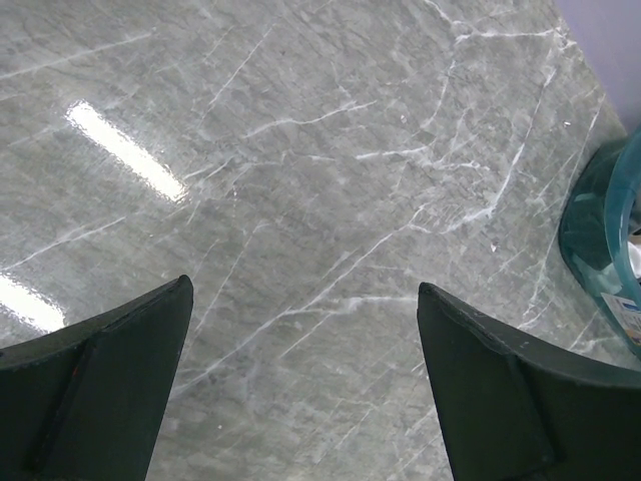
Would the gripper still be short of the teal plastic basket at 595,229 after advancing 90 millimeters in the direction it points? Write 1 for yes and 0 for no. Answer: 1
what's the side-to-side gap from the fingers to the teal plastic basket at 595,229
(in mm) Answer: 315 millimeters right.
